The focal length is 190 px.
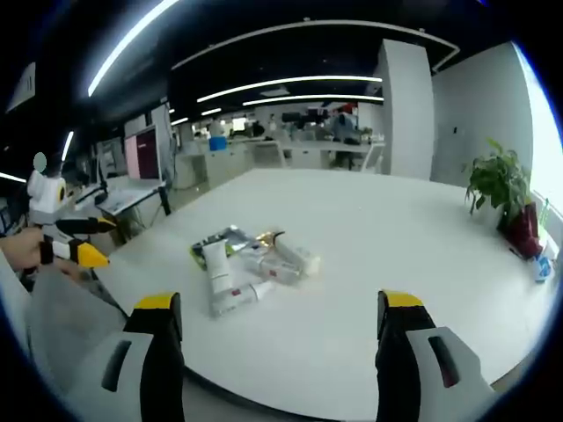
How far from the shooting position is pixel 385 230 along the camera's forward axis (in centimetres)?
47.5

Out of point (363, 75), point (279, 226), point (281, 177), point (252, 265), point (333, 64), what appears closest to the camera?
point (252, 265)

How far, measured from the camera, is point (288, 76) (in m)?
3.913

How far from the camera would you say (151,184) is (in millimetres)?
626

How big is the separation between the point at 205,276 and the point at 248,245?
14.0cm

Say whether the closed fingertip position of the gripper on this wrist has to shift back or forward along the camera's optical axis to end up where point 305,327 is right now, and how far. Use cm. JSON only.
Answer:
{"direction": "forward", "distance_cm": 12.4}

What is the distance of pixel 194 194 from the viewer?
3.200 meters

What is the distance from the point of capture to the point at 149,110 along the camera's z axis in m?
0.465

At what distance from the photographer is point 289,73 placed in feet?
12.310

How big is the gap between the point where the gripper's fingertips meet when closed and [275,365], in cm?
17.1

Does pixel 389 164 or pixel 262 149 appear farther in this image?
pixel 389 164

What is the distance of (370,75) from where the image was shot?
3.432 metres

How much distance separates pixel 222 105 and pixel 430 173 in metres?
5.617

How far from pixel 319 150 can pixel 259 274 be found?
7.303 ft

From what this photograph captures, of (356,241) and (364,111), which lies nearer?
(356,241)

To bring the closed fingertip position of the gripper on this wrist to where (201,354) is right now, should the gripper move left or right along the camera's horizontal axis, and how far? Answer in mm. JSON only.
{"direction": "left", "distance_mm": 128}

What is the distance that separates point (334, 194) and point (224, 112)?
5.620 m

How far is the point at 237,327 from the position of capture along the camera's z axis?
10.10 inches

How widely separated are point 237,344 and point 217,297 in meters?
0.091

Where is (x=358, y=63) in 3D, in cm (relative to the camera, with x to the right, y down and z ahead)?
(187.1, -346.5, 300.6)

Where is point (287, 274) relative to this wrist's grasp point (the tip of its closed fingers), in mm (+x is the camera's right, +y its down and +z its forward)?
(6, 61, 208)

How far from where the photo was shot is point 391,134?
215.8 centimetres

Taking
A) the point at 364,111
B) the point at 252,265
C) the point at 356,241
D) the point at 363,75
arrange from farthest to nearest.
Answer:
the point at 364,111, the point at 363,75, the point at 356,241, the point at 252,265

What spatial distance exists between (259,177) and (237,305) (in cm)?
89.8

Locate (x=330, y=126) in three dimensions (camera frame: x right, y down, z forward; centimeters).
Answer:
(123.9, -205.0, 398.2)

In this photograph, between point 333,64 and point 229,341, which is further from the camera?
point 333,64

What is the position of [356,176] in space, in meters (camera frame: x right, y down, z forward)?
(0.463, -0.213, 1.018)
